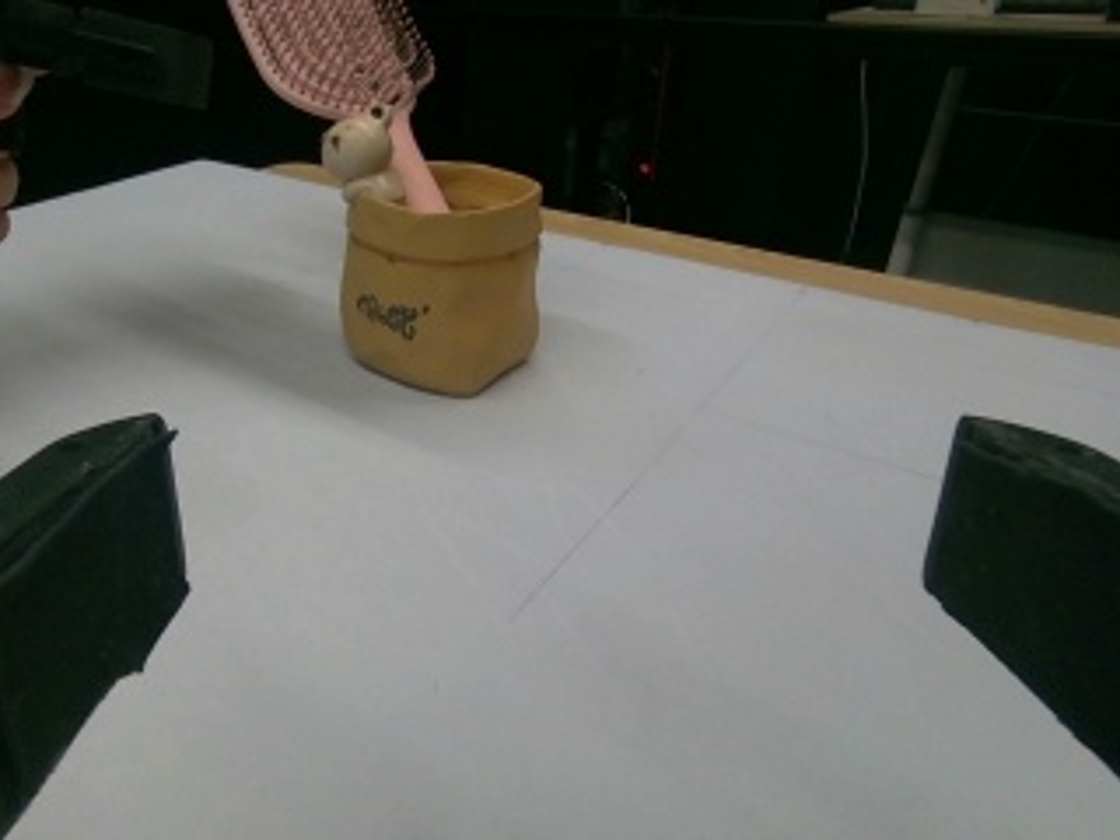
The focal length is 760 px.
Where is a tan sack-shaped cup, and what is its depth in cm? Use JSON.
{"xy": [442, 323], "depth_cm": 29.4}
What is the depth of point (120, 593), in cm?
7.0
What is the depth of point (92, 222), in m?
0.511
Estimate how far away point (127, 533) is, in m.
0.071
